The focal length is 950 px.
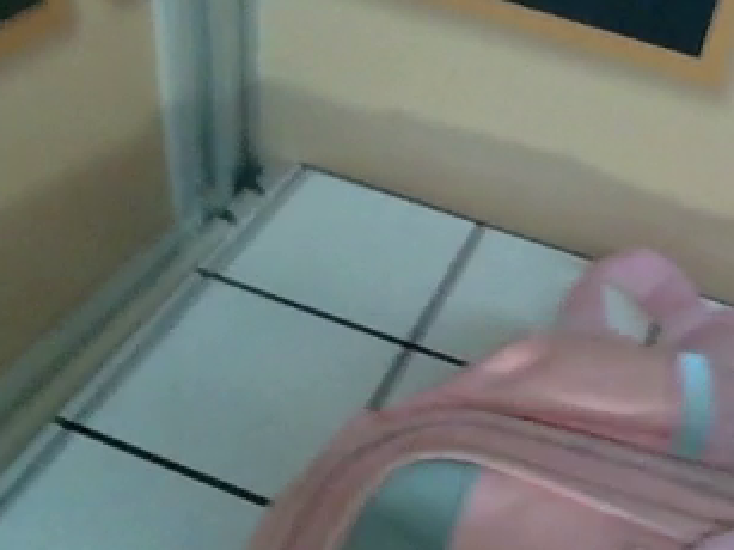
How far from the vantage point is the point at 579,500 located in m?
0.29

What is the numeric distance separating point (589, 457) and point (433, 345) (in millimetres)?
129

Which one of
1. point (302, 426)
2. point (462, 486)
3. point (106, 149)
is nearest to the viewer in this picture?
point (462, 486)

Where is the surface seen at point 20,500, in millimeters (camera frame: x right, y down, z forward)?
(-121, 80, 347)

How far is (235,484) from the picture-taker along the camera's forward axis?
0.36 m

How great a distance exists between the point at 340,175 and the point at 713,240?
0.656ft

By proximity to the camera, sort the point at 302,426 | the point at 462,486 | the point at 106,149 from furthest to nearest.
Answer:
the point at 106,149, the point at 302,426, the point at 462,486

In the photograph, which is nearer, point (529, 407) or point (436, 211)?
point (529, 407)

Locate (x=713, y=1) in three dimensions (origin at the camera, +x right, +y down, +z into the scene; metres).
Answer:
(0.146, -0.116, 0.388)

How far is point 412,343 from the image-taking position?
418mm

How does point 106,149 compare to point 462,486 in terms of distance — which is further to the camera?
point 106,149

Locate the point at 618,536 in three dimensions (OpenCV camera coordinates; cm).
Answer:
(7.6, 7.9, 27.8)

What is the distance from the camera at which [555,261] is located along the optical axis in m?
0.47

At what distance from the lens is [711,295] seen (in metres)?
0.46

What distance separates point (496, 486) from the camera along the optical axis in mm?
293

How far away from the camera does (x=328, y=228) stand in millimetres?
476

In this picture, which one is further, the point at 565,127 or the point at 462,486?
the point at 565,127

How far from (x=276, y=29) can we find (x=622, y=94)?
7.09 inches

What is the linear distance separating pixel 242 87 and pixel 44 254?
0.470 ft

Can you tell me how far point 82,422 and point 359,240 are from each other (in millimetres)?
160

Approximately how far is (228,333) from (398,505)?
0.15 metres

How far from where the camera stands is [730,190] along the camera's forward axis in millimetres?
429

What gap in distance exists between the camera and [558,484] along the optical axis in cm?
29.1
